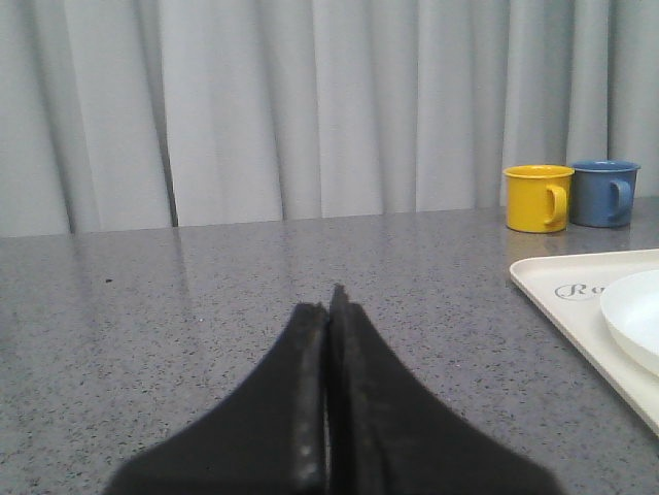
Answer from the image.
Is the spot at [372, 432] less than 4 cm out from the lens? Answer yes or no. No.
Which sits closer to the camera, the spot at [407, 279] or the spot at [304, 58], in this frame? The spot at [407, 279].
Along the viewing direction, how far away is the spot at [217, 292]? 47.5 cm.
